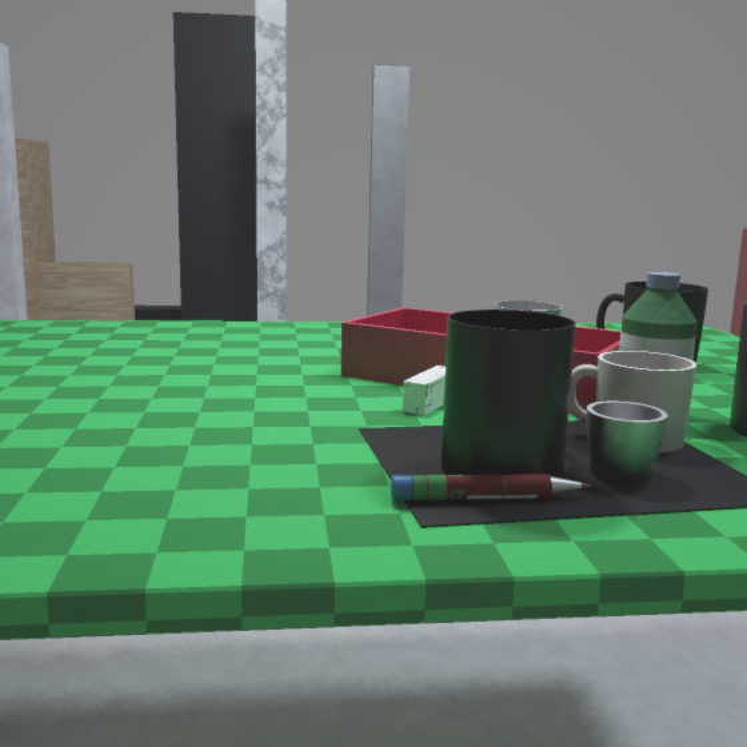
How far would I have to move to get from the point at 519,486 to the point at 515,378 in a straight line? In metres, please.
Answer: 0.08
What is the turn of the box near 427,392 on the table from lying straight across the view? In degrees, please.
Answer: 63
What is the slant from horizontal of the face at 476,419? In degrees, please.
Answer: 90
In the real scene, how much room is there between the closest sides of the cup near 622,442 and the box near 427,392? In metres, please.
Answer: 0.19
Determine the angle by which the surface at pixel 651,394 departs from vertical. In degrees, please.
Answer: 2
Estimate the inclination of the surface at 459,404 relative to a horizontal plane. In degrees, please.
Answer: 90
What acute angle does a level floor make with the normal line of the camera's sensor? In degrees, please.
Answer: 13
